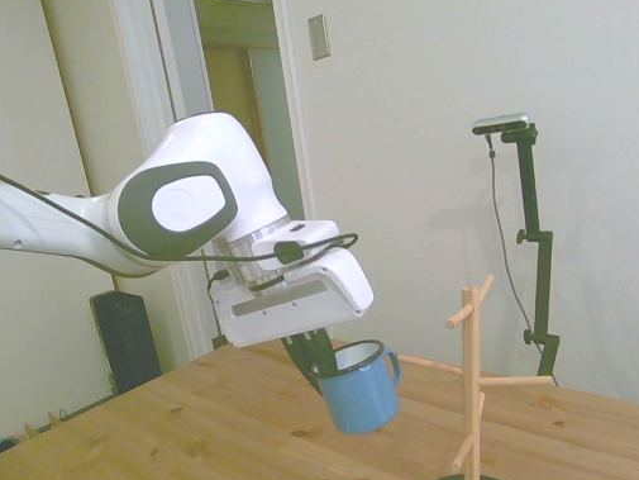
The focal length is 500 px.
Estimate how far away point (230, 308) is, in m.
0.593
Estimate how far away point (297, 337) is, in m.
0.571
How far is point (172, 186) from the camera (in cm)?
44.8
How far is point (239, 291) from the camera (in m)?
0.573
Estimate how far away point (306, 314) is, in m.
0.543
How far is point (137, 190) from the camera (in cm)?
43.7
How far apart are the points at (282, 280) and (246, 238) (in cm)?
6.0
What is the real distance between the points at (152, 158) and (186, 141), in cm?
3.8
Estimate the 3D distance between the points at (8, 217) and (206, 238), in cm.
18.5
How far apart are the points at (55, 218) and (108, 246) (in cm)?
6.3
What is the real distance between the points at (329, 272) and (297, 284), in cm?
5.0
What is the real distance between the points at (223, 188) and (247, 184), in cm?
3.6
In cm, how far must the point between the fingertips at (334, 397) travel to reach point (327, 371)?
4.4
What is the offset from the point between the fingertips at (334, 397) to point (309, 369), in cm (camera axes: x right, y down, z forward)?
-2.9, -3.6, -1.4
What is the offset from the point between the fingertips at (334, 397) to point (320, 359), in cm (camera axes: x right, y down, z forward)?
-1.5, -5.0, -2.7
